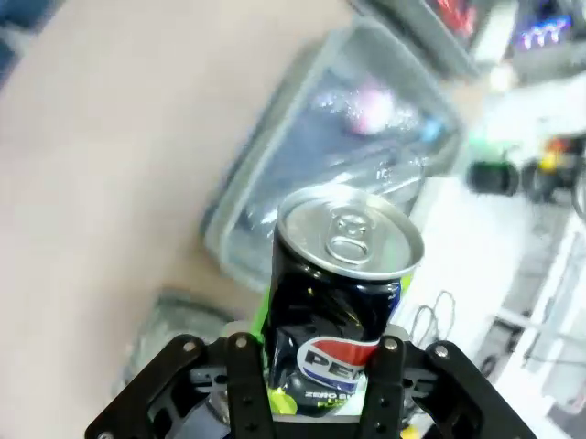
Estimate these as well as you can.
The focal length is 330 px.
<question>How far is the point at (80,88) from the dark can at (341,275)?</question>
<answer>0.376 m.</answer>
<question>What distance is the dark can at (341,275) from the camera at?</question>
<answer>0.096 m.</answer>
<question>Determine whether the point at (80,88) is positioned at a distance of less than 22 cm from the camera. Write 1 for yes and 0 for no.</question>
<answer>0</answer>
